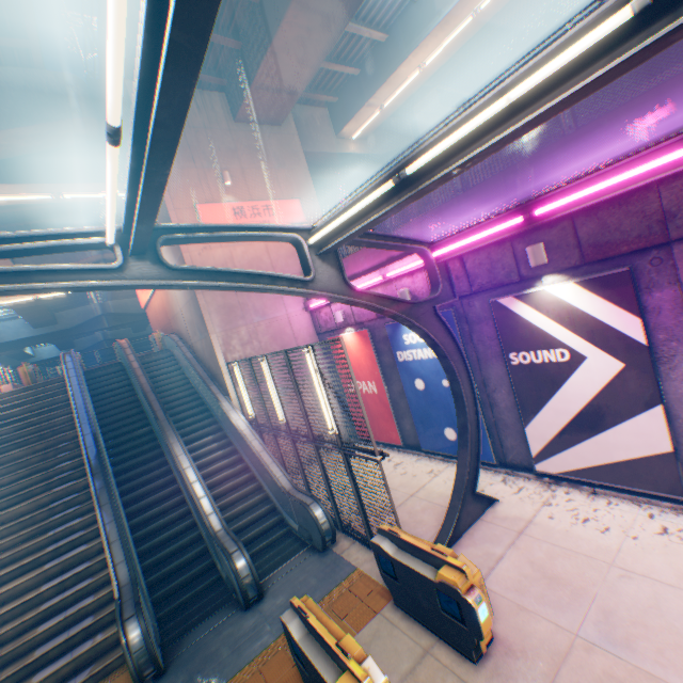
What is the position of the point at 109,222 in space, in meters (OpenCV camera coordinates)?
(-2.49, -1.27, 3.66)

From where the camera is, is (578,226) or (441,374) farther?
(441,374)

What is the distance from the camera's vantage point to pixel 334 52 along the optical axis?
13.7 metres

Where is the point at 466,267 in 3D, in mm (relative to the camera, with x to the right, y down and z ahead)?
(3058, -1809, 8328)

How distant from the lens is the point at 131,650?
582 centimetres

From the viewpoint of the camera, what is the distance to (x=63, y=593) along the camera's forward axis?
293 inches

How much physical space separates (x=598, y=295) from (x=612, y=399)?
207 centimetres

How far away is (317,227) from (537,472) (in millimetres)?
7713

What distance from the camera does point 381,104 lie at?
15.4 metres

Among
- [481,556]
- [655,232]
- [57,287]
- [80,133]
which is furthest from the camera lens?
[80,133]

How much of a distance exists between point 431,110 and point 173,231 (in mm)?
35693

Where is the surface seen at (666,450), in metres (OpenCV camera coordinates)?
(5.87, 1.98, 6.17)

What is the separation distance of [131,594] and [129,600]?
0.50ft

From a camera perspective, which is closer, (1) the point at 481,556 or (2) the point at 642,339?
(2) the point at 642,339

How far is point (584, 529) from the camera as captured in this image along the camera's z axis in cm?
650

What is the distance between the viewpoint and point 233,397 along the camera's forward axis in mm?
12398

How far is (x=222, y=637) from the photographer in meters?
6.57

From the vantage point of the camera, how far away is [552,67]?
8.70 feet

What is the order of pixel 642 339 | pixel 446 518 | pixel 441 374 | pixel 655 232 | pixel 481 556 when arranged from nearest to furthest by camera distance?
pixel 655 232 < pixel 642 339 < pixel 481 556 < pixel 446 518 < pixel 441 374

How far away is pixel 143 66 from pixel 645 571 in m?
8.66

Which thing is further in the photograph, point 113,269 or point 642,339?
point 642,339

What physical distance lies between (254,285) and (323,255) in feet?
4.97

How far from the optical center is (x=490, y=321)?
326 inches
